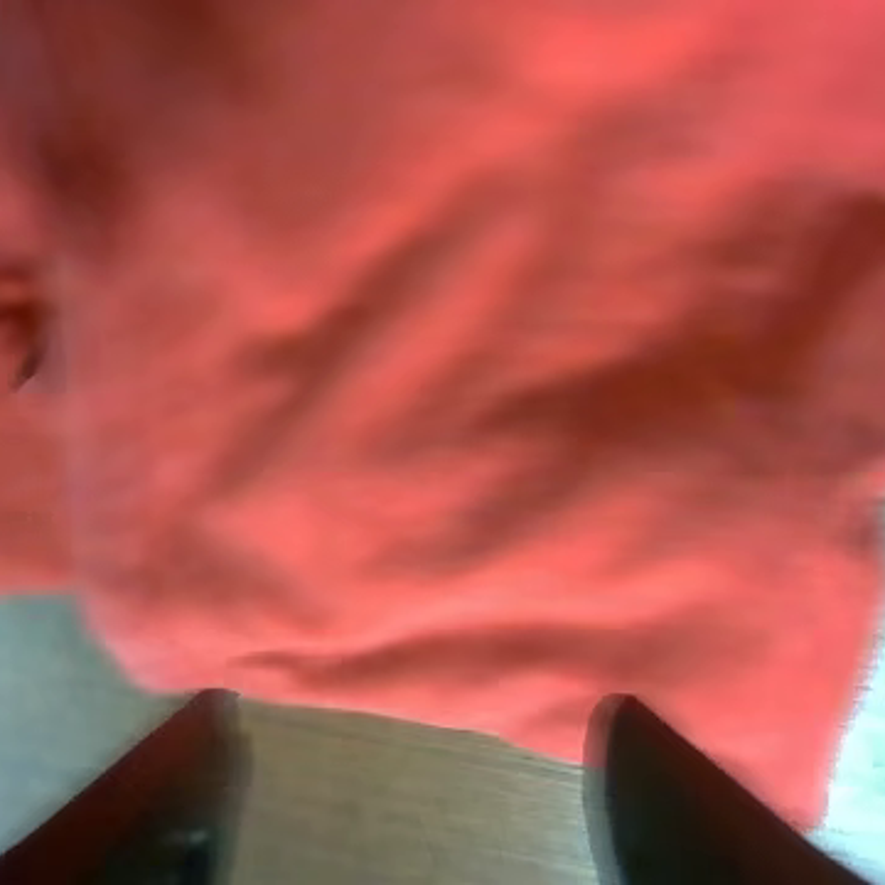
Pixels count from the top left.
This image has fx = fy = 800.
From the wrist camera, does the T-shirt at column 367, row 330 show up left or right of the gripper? left
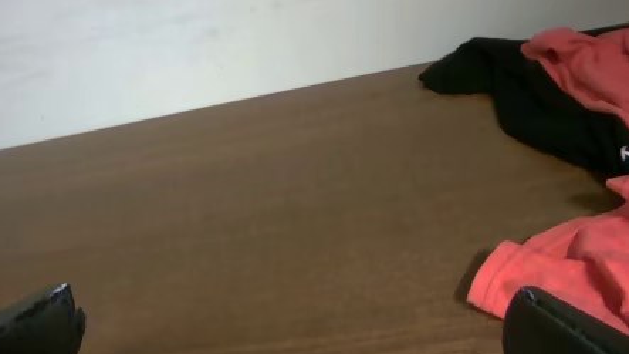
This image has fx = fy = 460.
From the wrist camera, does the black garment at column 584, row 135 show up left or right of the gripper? right
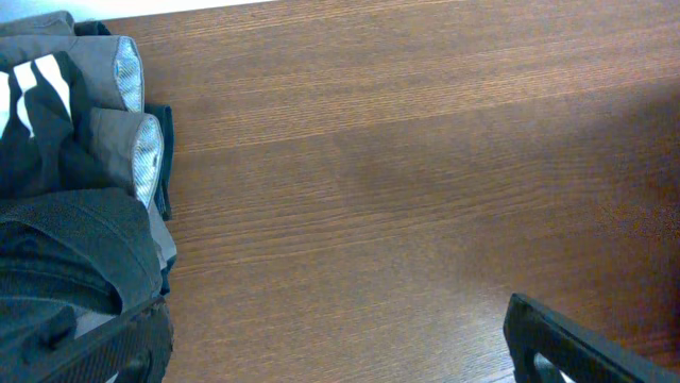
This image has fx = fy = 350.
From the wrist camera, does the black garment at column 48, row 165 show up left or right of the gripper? left
